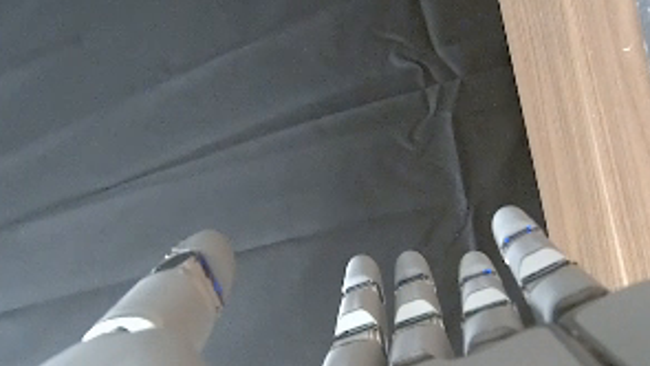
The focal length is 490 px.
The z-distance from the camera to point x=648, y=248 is twenty-seven centimetres.
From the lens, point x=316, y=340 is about forty-eight centimetres away.
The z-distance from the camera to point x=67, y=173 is fifty-seven centimetres.
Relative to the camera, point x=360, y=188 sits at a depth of fifty centimetres.
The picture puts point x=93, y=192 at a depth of fifty-six centimetres.
